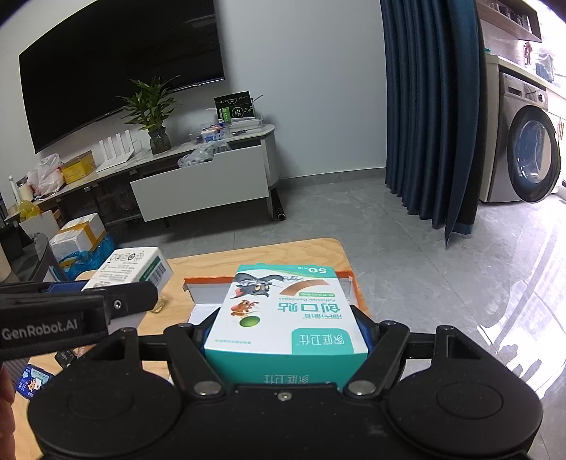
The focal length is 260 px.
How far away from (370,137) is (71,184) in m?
1.831

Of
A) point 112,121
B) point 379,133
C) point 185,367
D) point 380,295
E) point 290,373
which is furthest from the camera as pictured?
point 379,133

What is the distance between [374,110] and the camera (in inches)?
54.86

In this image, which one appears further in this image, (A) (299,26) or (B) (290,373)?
(A) (299,26)

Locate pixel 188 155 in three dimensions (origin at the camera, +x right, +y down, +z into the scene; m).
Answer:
(-0.429, -0.403, 1.073)

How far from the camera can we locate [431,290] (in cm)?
84.0

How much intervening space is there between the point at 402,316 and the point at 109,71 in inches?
71.33

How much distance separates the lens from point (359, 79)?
1.276 meters

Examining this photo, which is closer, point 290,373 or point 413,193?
point 290,373

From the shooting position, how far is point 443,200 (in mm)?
1046

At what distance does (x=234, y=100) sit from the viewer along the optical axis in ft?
4.030

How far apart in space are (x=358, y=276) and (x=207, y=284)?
0.716 meters

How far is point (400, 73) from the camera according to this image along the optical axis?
1.064 m

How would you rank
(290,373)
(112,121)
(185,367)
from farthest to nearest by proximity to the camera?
(112,121) > (290,373) > (185,367)

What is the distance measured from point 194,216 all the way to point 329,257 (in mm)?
1218

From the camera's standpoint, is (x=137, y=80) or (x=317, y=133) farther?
(x=317, y=133)

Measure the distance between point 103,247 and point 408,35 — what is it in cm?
183.4

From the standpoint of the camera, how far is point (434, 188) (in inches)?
43.33

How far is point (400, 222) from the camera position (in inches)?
48.15

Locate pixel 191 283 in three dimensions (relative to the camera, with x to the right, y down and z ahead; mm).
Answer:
(-133, 53, 359)

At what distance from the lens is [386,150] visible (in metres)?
1.560

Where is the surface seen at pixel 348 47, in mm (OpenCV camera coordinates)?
(363, -1125, 1156)

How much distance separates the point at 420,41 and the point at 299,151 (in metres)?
0.954
